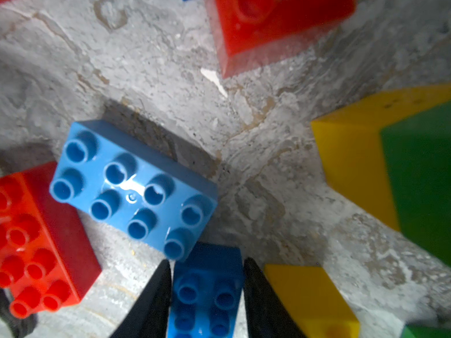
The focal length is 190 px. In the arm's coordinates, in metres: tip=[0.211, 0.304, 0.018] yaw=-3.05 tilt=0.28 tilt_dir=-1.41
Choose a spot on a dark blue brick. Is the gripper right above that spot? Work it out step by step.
Dark blue brick: at (205, 297)
Spot straight below the gripper: (210, 272)
Error right in the picture ≈ -0.002 m
Error up in the picture ≈ -0.004 m
Picture right, in the arm's axes = (cos(yaw), sin(yaw)) = (cos(-3.05), sin(-3.05)) = (-0.996, -0.091)
Picture up, in the arm's axes = (-sin(yaw), cos(yaw)) = (0.091, -0.996)
Move = error right · picture right + error up · picture up = -0.002 · (-0.996, -0.091) + (-0.004) · (0.091, -0.996) = (0.002, 0.004) m
New position = tip + move = (0.211, 0.304) + (0.002, 0.004) = (0.213, 0.308) m
Length of the move = √(0.002² + 0.004²) = 0.004 m
Lined up (within 0.02 m)? 0.004 < 0.02, so yes
